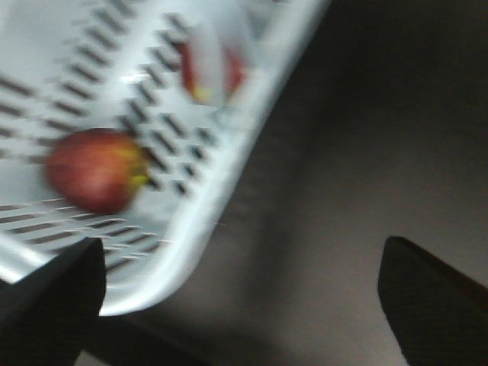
If this photo were printed and then turned round through a half circle, which side would the basket at (85, 64) be on, left or right?
right
If a printed copy of the photo were rotated by 180 degrees once, where would the apple at (97, 165) be, right or left?
right
